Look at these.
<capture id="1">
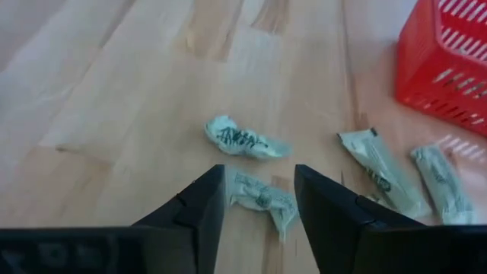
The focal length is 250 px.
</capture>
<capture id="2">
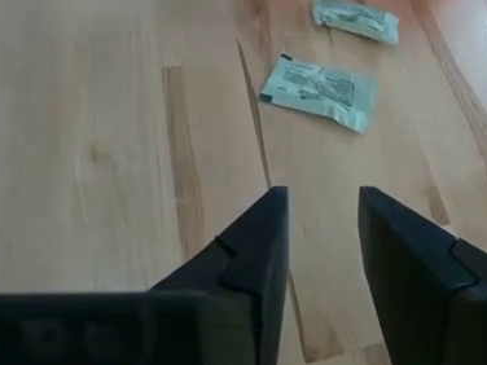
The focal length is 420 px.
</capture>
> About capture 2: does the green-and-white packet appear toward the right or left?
Right.
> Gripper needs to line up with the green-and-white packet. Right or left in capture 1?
Right.
